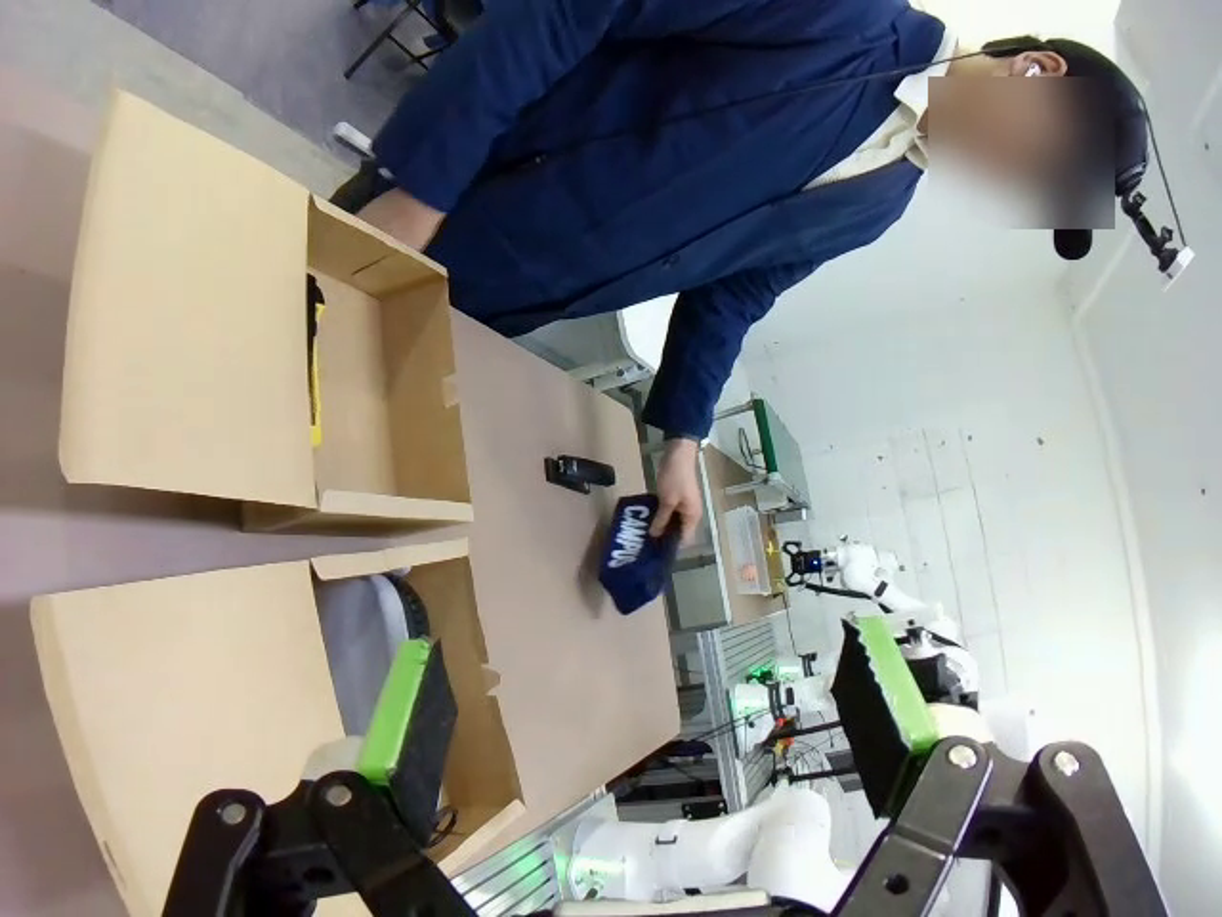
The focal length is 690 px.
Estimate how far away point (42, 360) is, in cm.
31.9
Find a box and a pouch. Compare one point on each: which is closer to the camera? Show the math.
Box: at (189, 327), depth ≈ 34.5 cm
Pouch: at (636, 551), depth ≈ 97.1 cm
Compare the depths: 34.5 < 97.1
Answer: box
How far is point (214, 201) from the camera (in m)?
0.371
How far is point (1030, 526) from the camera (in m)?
3.058
